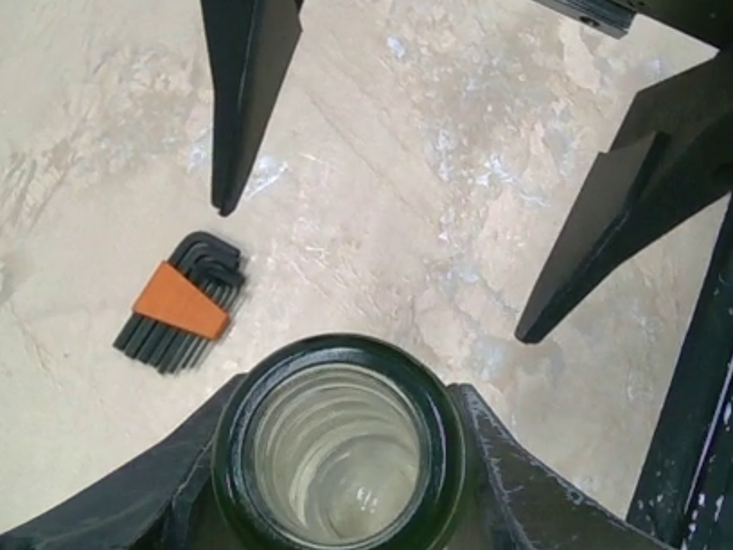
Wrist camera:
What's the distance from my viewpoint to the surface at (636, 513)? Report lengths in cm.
About 36.0 cm.

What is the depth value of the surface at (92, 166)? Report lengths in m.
About 0.461 m.

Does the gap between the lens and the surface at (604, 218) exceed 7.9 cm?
Yes.

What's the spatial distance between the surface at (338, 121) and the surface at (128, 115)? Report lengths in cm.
About 12.9 cm.

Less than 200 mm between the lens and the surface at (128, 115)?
No.

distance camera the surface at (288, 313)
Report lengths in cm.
About 41.5 cm.

